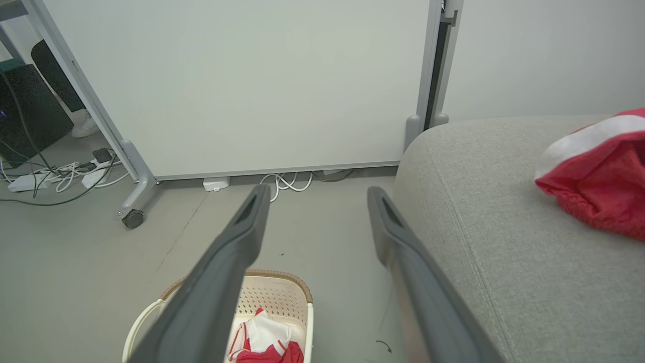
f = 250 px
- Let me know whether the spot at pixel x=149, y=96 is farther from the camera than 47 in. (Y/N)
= N
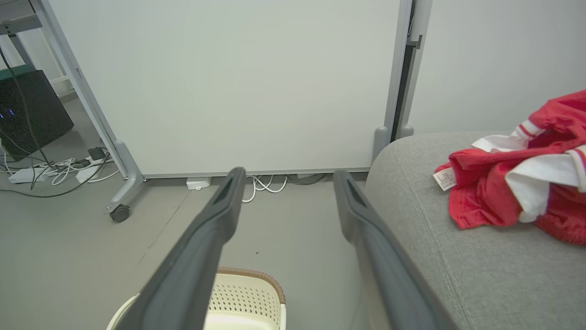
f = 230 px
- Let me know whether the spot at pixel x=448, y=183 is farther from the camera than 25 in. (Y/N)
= N
